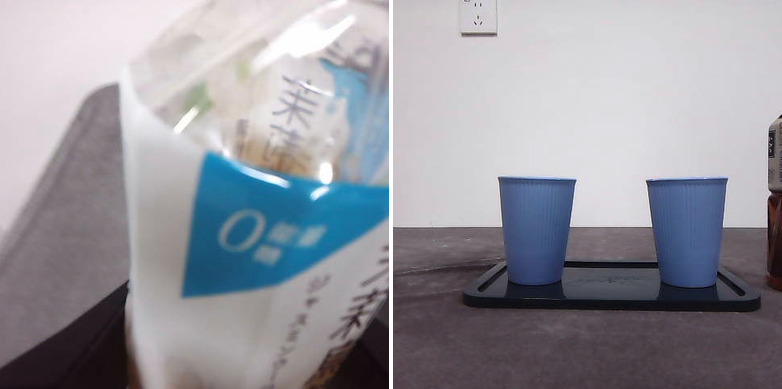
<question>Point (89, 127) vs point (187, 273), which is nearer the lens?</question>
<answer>point (187, 273)</answer>
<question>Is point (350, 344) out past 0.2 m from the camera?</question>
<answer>no</answer>
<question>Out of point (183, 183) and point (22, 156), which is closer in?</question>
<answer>point (183, 183)</answer>
